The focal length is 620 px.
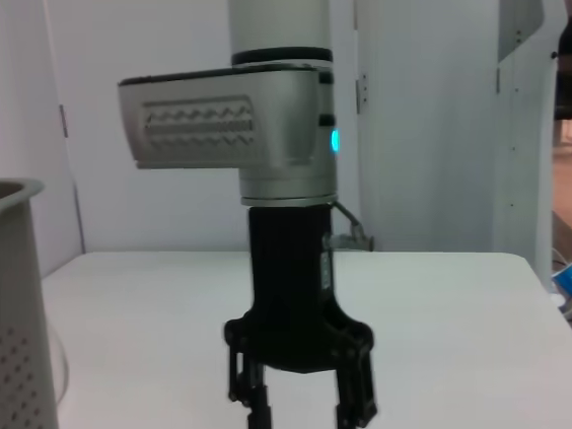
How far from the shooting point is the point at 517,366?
19.51 inches

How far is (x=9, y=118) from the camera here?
2.354ft

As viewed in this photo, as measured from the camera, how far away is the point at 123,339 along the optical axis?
58.0 centimetres

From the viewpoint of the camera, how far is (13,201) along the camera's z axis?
0.293 m

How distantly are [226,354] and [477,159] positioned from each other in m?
0.451

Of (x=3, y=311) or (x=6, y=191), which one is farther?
(x=6, y=191)

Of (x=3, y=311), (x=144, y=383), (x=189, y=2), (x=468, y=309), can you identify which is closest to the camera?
(x=3, y=311)

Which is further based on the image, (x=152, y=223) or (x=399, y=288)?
(x=152, y=223)

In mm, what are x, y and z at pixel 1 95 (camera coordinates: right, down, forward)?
(-324, -136, 705)

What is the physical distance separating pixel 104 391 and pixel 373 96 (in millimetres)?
498

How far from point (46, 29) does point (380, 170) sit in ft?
1.543

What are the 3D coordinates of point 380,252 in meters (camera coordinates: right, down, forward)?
(0.129, 0.051, 0.846)

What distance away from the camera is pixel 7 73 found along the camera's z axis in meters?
0.718

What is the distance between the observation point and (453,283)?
67.1 centimetres

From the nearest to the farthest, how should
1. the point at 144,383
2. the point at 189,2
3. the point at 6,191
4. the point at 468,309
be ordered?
the point at 6,191, the point at 144,383, the point at 468,309, the point at 189,2

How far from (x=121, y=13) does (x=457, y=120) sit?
450mm

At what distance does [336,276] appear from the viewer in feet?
2.331

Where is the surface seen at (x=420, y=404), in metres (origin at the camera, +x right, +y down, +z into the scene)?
(0.097, 0.137, 0.451)

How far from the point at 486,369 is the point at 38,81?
2.032 ft

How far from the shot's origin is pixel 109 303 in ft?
2.188

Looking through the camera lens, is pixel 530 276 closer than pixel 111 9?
Yes

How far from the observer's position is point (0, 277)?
28.4cm

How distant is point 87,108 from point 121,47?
0.093 meters
